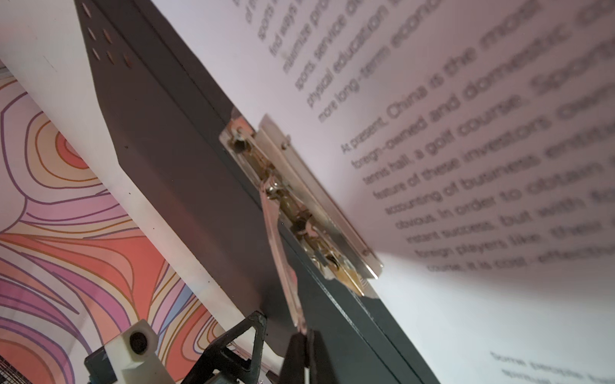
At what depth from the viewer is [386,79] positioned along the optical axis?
0.06 meters

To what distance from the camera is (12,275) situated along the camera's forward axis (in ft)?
1.52

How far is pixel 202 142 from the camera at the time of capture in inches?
5.39

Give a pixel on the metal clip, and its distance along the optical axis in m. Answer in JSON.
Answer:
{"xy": [320, 226], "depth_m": 0.110}

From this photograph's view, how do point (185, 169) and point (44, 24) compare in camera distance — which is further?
point (44, 24)

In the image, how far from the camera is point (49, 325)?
1.571 ft

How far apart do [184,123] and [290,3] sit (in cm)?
9.5

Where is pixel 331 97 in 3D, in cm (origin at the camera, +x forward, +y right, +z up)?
(7.4, 0.7, 2.5)

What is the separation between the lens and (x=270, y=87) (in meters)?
0.09

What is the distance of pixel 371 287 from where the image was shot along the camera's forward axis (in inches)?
4.48

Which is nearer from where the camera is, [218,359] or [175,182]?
[175,182]

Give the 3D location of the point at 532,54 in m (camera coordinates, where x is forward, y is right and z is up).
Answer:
(0.045, 0.039, 0.022)

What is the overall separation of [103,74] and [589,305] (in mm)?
254

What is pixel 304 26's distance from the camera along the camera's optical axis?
6.8 centimetres

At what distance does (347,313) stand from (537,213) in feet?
0.36

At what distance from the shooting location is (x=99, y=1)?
4.86 inches

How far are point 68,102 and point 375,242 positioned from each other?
0.40 meters

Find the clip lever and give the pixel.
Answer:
[282, 257]

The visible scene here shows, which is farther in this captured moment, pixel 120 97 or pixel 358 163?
pixel 120 97
